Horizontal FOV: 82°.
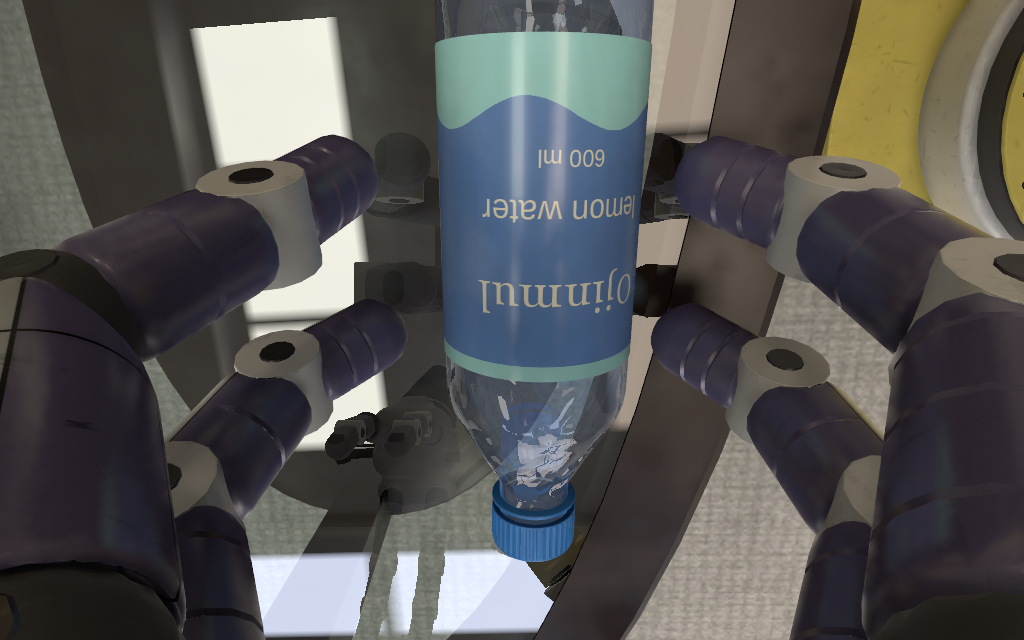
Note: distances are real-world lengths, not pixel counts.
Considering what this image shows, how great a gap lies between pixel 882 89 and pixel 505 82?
664 millimetres

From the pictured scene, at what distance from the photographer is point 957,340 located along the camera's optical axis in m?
0.090

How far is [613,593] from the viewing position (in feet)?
0.946

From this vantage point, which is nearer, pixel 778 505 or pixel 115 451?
pixel 115 451

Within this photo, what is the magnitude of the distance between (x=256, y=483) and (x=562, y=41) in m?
0.141

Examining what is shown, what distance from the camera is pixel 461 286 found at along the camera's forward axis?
0.611ft

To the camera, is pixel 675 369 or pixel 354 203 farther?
pixel 675 369

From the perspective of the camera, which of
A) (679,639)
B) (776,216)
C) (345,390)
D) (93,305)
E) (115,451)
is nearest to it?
(115,451)

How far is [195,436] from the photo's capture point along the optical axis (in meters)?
0.154

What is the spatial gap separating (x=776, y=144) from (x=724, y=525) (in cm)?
78.7

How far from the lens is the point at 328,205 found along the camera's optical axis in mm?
160

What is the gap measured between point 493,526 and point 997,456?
0.191 meters

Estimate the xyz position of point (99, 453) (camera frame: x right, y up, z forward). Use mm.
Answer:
(-50, -16, 72)

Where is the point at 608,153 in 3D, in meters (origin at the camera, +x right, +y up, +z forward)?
(0.027, 0.047, 0.168)

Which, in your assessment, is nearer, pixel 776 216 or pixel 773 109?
pixel 776 216

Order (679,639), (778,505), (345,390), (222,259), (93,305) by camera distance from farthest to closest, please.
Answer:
(679,639) > (778,505) > (345,390) > (222,259) > (93,305)

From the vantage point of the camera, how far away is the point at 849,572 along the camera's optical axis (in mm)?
121

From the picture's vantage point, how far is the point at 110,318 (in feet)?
0.360

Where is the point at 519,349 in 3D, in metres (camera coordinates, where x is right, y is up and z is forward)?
(0.002, -0.009, 0.182)

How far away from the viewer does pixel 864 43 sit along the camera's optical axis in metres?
0.635

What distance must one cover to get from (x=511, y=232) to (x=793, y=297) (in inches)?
27.64

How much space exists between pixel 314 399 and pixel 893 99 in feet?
2.361

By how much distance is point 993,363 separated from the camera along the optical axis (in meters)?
0.081
